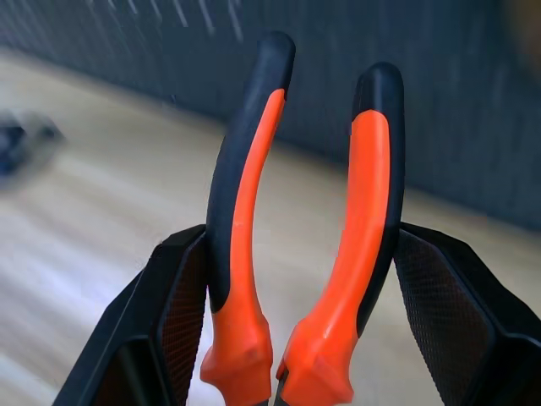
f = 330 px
- The point at x=459, y=113 nearer to the lens than the point at x=227, y=343? Write 1 for yes and 0 for no.
- 0
- Find the pliers. Give the pixel, then the depth in millimeters.
- x=363, y=203, 86 mm
